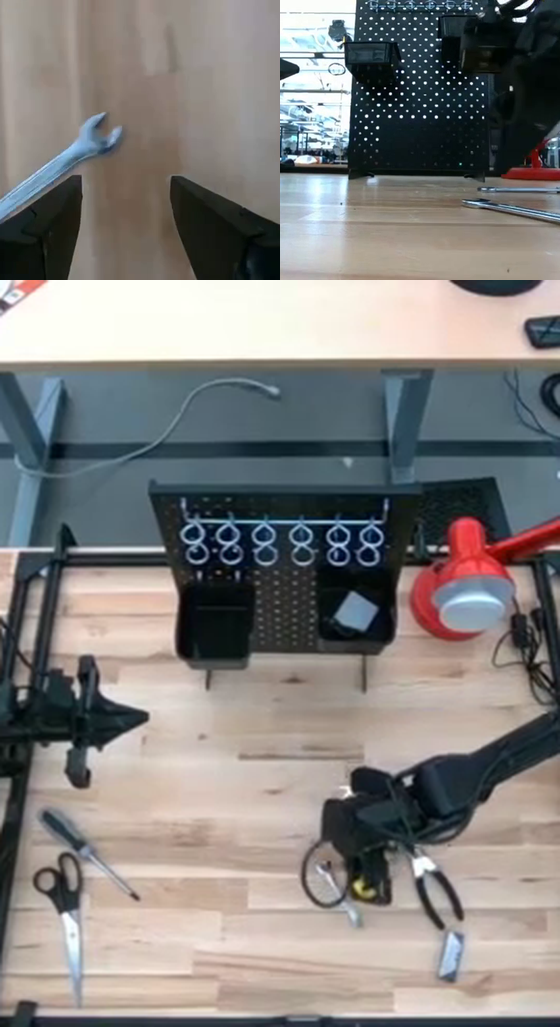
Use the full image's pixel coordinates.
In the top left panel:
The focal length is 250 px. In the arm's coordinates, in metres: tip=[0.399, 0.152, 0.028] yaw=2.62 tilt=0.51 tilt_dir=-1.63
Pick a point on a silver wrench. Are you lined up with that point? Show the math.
Silver wrench: at (45, 172)
Spot straight below the gripper: (136, 180)
Gap right in the image ≈ -0.052 m
Gap up in the image ≈ 0.004 m
Image right, in the arm's axes = (cos(yaw), sin(yaw)) = (cos(2.62), sin(2.62)) = (-0.867, 0.498)
Image up, in the arm's axes = (-sin(yaw), cos(yaw)) = (-0.498, -0.867)
Move = gap right × image right + gap up × image up = -0.052 × (-0.867, 0.498) + 0.004 × (-0.498, -0.867) = (0.043, -0.029) m
Target = tip + move = (0.399, 0.152) + (0.043, -0.029) = (0.442, 0.123) m
Distance to move = √(0.043² + (-0.029)²) = 0.052 m
Lined up (within 0.02 m)? 0.052 ≥ 0.02, so no
